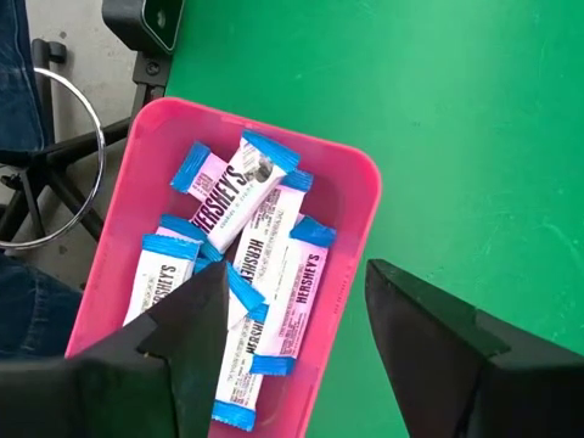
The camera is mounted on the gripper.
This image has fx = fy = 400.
(1) What's the along-axis gap between the gripper tips and the pink tray located at column 349, row 183?
a) 12 cm b) 24 cm
Solution: a
(2) Need the left-right offset of the pink tray located at column 349, row 183 wrt the fingertips.
a) left 4 cm b) right 4 cm
Solution: b
